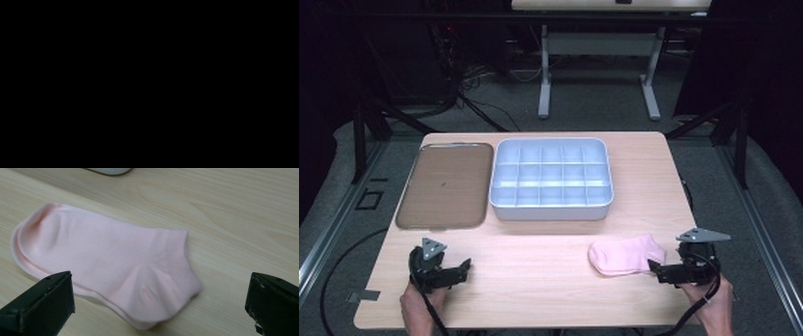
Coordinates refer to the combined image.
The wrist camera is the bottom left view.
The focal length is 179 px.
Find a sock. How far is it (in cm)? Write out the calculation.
Pixel: (106, 270)
Opposite edges: (12, 247), (201, 288)
Span in pixels = √((201 − 12)² + (288 − 247)²) = 193 px
True span ≈ 20.2 cm
Distance from the camera = focal length × true span ÷ span in pixels = 179 × 20.2 ÷ 193 = 18.7 cm
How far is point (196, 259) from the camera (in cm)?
17.7
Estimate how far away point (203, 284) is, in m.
0.17
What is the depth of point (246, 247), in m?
0.18
